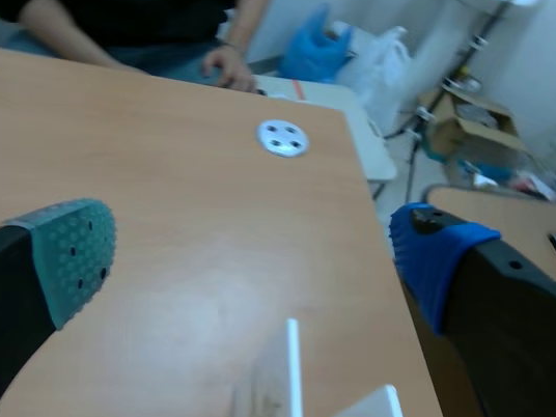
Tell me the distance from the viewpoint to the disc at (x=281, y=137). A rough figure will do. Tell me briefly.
59 cm or so.
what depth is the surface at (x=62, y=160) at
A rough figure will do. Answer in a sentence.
I'd estimate 46 cm.
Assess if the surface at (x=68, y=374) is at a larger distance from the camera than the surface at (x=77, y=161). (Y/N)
N
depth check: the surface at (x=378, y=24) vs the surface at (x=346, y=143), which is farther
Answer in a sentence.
My answer is the surface at (x=378, y=24).
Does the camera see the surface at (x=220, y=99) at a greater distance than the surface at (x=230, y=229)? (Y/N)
Y
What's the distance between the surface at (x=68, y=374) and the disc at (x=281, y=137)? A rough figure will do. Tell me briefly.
~40 cm
